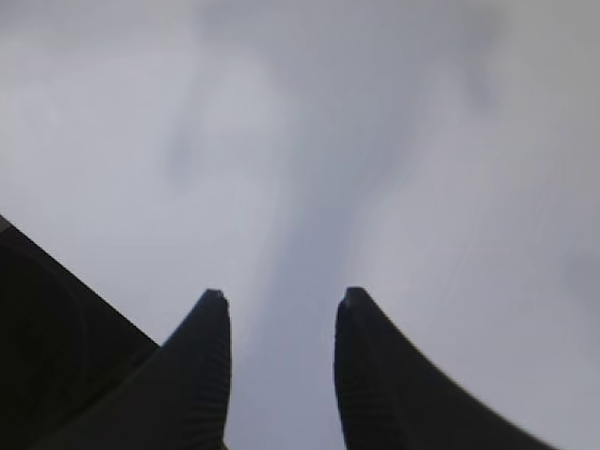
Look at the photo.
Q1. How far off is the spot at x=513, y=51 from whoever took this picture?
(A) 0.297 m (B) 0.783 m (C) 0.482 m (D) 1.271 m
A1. A

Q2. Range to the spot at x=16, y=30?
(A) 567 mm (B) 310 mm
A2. B

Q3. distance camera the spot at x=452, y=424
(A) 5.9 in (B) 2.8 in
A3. B

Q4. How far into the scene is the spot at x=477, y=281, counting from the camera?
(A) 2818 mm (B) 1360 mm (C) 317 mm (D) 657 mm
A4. C

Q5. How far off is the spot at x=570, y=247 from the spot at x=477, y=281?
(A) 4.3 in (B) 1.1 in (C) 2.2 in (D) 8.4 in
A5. C

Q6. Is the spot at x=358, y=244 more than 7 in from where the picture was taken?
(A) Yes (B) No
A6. A

